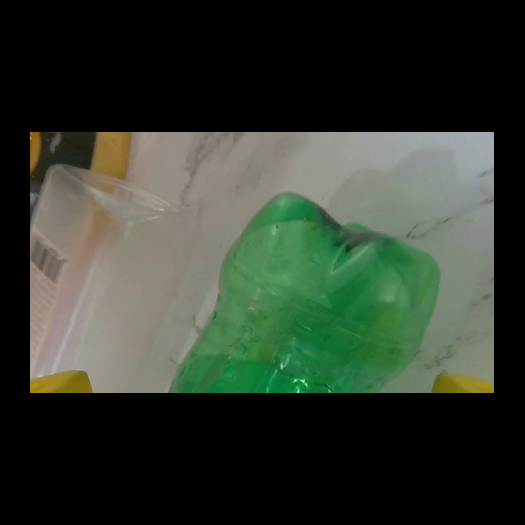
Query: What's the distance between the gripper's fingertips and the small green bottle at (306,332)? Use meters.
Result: 0.021 m
